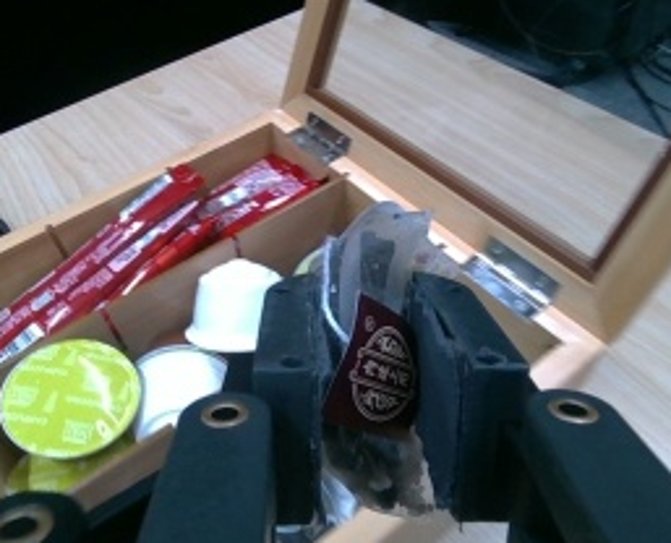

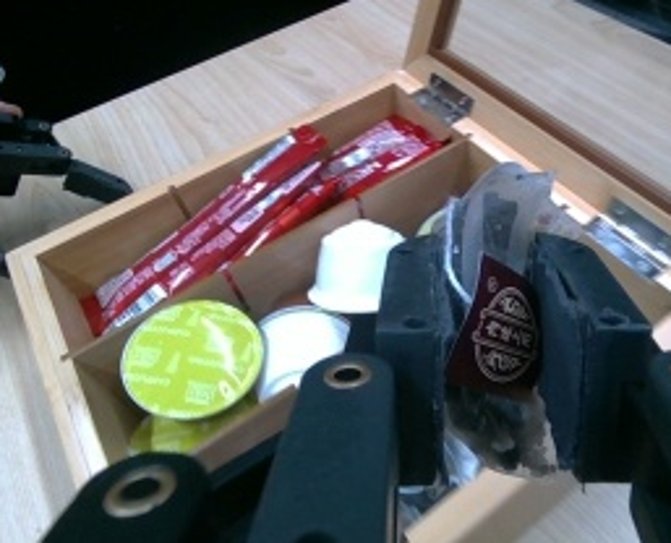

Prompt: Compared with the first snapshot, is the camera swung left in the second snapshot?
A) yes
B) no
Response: A

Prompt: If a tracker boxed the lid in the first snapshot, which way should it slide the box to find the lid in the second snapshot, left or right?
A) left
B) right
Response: B

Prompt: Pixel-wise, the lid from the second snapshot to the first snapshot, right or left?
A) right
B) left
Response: B

